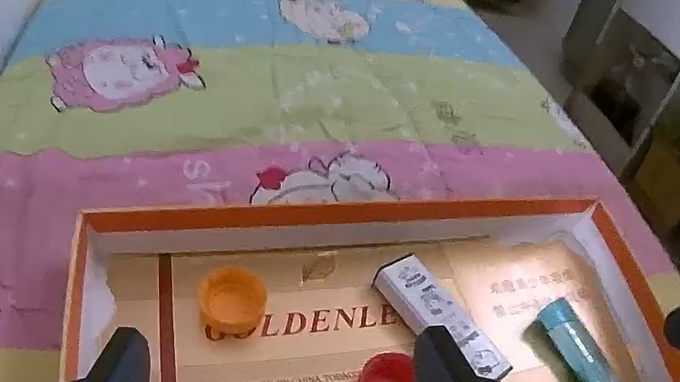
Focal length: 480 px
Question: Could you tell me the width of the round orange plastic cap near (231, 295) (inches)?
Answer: 1.2

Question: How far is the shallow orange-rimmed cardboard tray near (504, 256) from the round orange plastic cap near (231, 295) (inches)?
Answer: 6.2

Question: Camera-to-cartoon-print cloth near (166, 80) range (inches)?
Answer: 13.0

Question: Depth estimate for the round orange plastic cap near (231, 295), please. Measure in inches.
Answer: 8.4

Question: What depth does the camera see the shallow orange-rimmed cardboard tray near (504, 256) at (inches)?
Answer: 10.0

